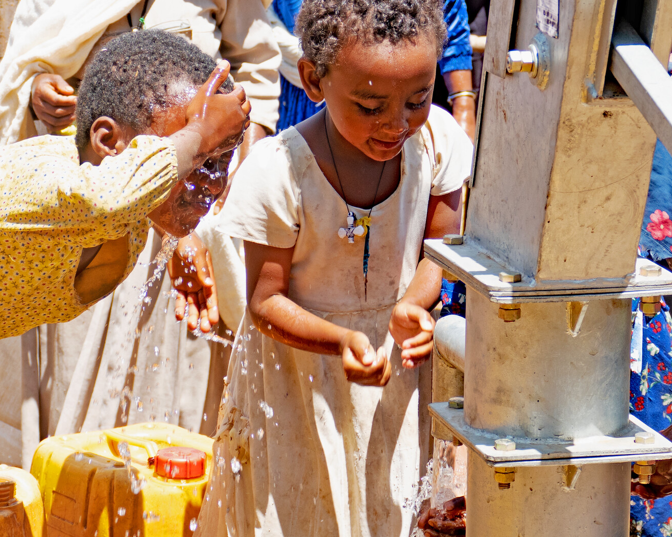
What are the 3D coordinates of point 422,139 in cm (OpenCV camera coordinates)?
(18, -27, 240)

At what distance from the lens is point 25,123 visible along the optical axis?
3.45 meters

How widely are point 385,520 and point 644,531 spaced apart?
23.9 inches

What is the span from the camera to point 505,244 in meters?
1.23

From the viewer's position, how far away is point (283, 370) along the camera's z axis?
2420mm

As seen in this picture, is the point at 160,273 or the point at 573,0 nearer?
the point at 573,0

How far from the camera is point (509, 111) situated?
3.97 feet

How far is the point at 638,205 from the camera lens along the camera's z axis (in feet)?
3.88

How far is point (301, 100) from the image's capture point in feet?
12.7

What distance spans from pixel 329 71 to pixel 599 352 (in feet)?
3.81

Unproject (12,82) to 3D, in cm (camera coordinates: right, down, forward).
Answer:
(-96, -55, 341)

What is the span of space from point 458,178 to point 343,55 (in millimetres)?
412

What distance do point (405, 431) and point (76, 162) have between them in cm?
88

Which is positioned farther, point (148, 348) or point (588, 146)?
point (148, 348)

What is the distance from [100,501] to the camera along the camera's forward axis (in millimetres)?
2637

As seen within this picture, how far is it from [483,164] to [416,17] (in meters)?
0.97

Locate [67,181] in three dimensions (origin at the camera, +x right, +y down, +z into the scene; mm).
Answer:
(-435, -141, 1867)

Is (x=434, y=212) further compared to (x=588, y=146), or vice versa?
(x=434, y=212)

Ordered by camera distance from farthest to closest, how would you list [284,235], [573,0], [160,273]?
[160,273] > [284,235] > [573,0]

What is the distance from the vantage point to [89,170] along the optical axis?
6.17 feet

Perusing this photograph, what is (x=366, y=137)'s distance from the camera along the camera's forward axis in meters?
2.20

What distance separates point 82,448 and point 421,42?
135cm

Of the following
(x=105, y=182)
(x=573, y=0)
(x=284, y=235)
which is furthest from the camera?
(x=284, y=235)
